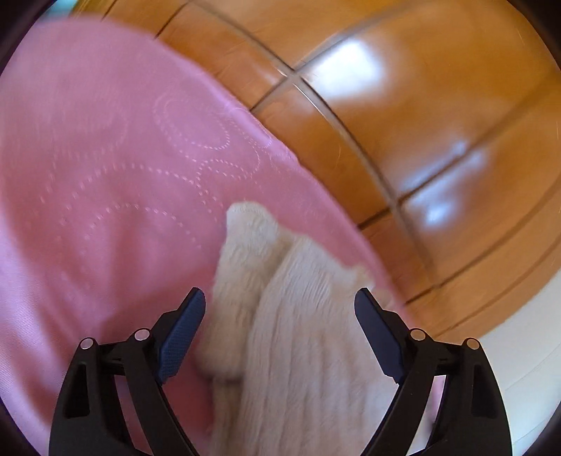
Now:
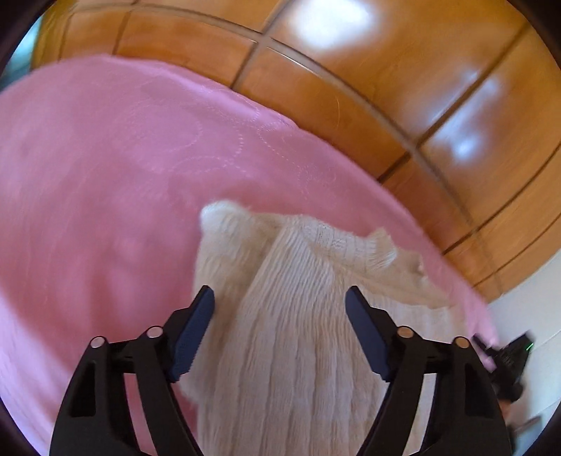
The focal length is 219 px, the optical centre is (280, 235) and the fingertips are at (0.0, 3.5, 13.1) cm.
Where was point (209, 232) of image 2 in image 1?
[241, 225]
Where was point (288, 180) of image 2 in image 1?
[292, 206]
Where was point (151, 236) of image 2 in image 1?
[182, 213]
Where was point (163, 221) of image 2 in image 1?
[193, 205]
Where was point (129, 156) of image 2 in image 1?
[168, 136]
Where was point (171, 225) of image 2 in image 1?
[201, 211]
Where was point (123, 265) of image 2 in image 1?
[152, 230]
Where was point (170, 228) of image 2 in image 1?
[199, 213]
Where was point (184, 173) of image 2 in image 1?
[214, 171]
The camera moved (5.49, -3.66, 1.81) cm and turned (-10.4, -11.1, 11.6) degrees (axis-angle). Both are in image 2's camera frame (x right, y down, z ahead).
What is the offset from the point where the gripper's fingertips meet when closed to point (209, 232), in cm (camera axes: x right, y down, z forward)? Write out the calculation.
Match in image 1: (241, 225)
Lens distortion: small
Corrected for the turn = (241, 225) rotated by (10.4, 11.1, -11.6) degrees = (278, 189)
Disparity in x = 278 − 209 = 69 px
Pixels from centre = 278 − 280 = -2 px
Depth = (focal length × move right − pixels from centre × move ahead) ÷ disparity = (219 × 5.49 − (-2) × 1.81) ÷ 69 = (1202.31 − (-3.62)) ÷ 69 = 1205.93 ÷ 69 = 17.5 cm
Right of the camera ≈ -5.9 cm
Down from the camera ≈ -0.2 cm
Offset = (right, down, depth) − fingertips = (-5.9, -0.2, 17.5) − (0.0, 3.5, 13.1) = (-5.9, -3.7, 4.4) cm
Would the fingertips close on that exact spot? no
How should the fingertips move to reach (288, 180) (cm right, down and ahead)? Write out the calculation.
Match in image 1: (292, 206)
Lens distortion: small
Corrected for the turn = (292, 206) rotated by (10.4, 11.1, -11.6) degrees = (326, 156)
Disparity in x = 326 − 288 = 38 px
Pixels from centre = 326 − 280 = 46 px
Depth = (focal length × move right − pixels from centre × move ahead) ÷ disparity = (219 × 5.49 − 46 × 1.81) ÷ 38 = (1202.31 − 83.26) ÷ 38 = 1119.05 ÷ 38 = 29.4 cm
Right of the camera ≈ 1.1 cm
Down from the camera ≈ -7.6 cm
Offset = (right, down, depth) − fingertips = (1.1, -7.6, 29.4) − (0.0, 3.5, 13.1) = (1.1, -11.1, 16.3) cm
Would the fingertips close on that exact spot? no
